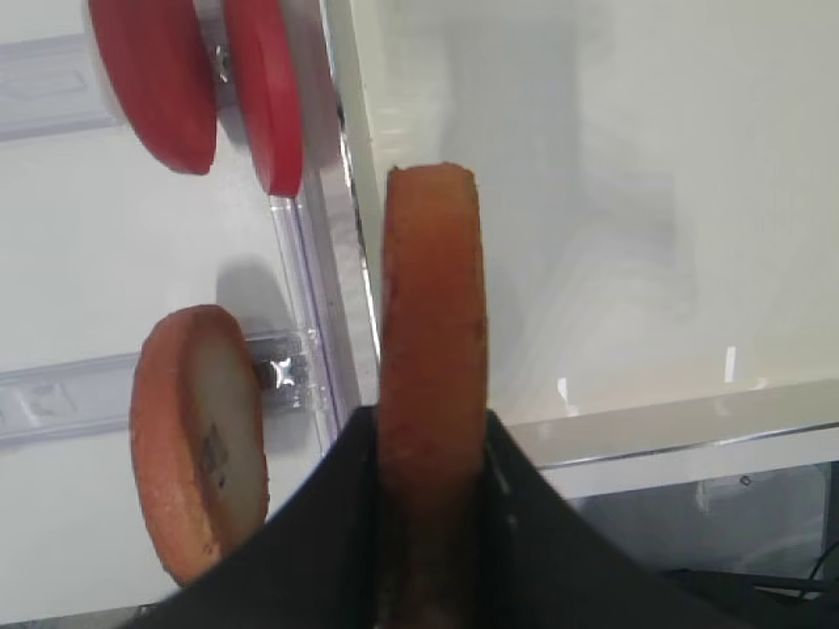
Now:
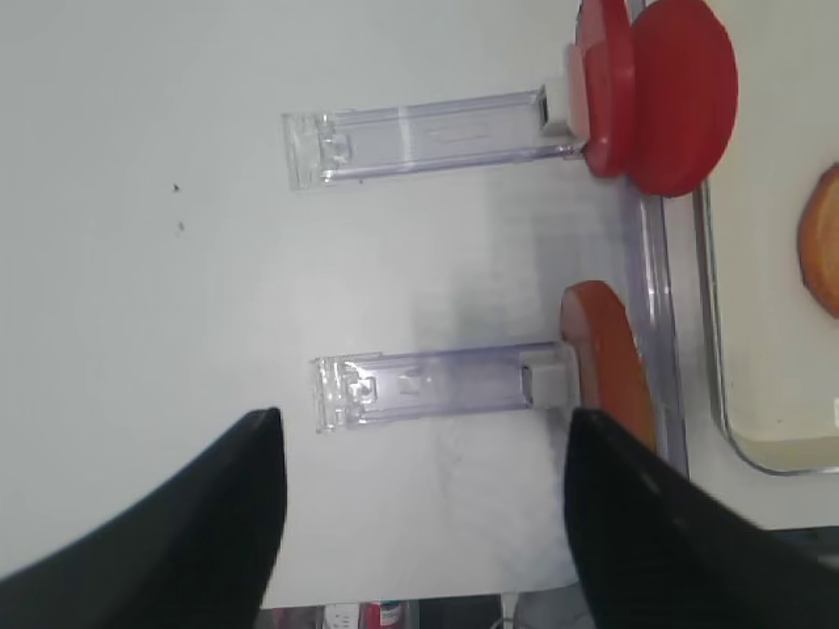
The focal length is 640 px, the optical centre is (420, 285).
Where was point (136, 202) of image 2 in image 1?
out of view
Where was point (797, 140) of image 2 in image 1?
[489, 89]
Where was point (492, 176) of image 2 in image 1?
[101, 141]
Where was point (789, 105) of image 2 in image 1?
[480, 41]
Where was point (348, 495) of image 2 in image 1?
out of view
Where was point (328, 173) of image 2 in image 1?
out of view
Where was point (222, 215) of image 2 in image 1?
out of view
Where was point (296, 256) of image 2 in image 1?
out of view
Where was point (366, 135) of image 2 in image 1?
out of view
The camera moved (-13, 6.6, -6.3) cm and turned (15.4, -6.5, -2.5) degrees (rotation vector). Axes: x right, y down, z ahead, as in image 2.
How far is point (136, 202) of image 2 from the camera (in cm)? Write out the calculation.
In image 1: out of view, so can't triangulate
Estimated depth ≈ 34.1 cm
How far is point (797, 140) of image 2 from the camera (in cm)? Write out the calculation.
In image 1: (489, 89)
Lens distortion: small
With the camera's turn undone = (489, 89) rotated by (-15.4, 6.5, 2.5) degrees = (564, 270)
Disparity in x = 564 − 797 = -233 px
Pixels from centre = 564 − 420 = 144 px
Depth = (focal length × move right − pixels from centre × move ahead) ÷ disparity = (640 × (-13) − 144 × (-6.3)) ÷ (-233) = (-8320 − (-907.2)) ÷ (-233) = -7412.8 ÷ (-233) = 31.8 cm
